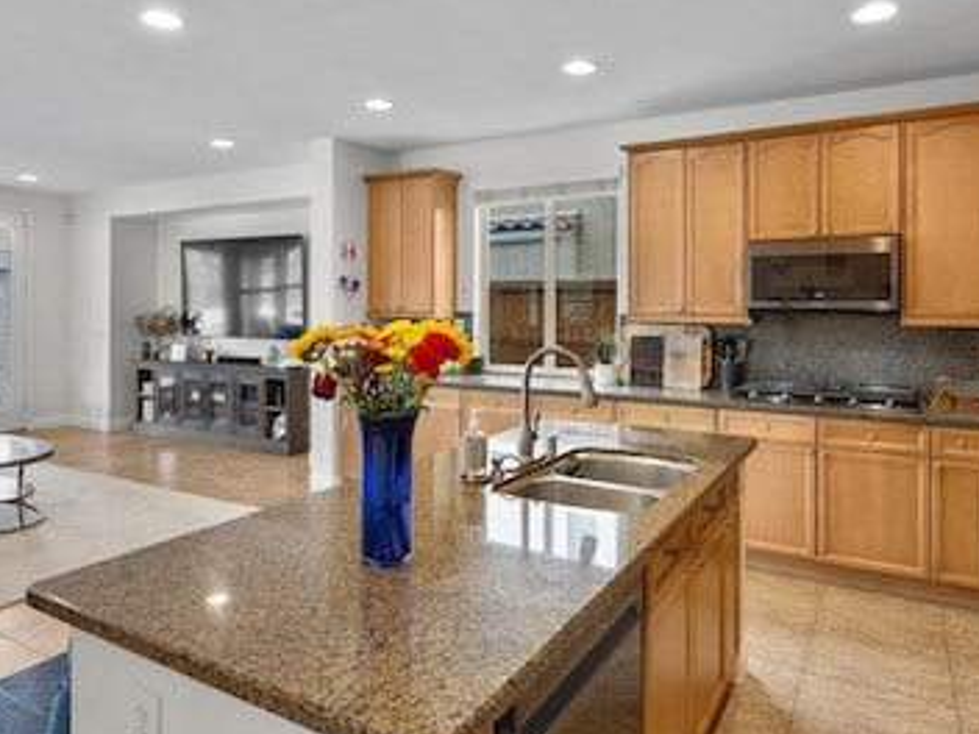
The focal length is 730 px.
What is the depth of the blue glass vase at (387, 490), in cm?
147.4
